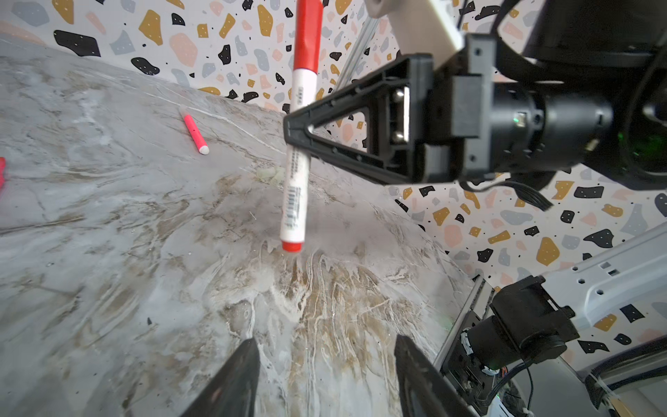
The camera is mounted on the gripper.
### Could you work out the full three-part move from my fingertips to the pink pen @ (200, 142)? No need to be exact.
left 21 cm, up 2 cm, forward 35 cm

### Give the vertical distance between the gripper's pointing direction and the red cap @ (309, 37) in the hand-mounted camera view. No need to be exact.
up 12 cm

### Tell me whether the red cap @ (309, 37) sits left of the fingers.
yes

